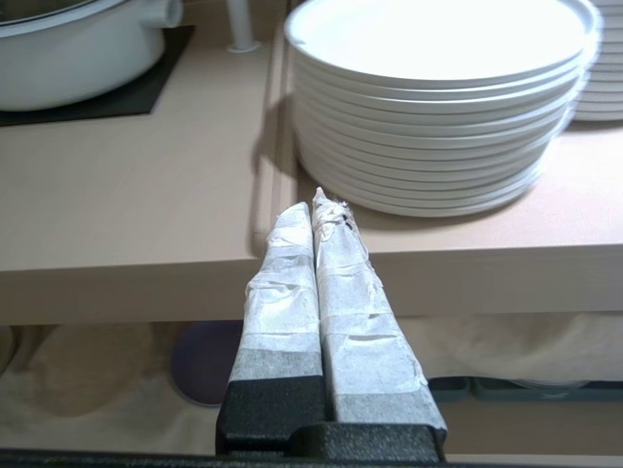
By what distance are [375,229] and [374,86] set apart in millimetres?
119

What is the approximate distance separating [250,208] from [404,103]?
0.543 feet

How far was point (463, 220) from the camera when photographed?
0.359 m

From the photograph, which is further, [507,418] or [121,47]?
[507,418]

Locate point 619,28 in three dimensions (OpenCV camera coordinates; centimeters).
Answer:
(27.2, -18.2, 38.9)

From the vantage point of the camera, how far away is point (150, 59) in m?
0.602

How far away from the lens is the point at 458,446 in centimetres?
66.6

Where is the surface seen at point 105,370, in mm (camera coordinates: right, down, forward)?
(-371, 246, 713)

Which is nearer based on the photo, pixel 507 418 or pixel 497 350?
pixel 497 350

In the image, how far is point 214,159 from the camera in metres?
0.442

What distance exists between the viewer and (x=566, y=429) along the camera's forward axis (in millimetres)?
691

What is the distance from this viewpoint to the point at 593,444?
678 mm

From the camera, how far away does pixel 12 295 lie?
369 mm

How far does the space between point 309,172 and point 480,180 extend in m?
0.146

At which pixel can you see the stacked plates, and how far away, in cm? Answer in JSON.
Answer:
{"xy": [430, 97], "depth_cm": 28.1}

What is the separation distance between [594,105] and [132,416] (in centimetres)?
75.3

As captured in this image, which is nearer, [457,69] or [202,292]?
[457,69]

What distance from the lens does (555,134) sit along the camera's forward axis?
13.19 inches
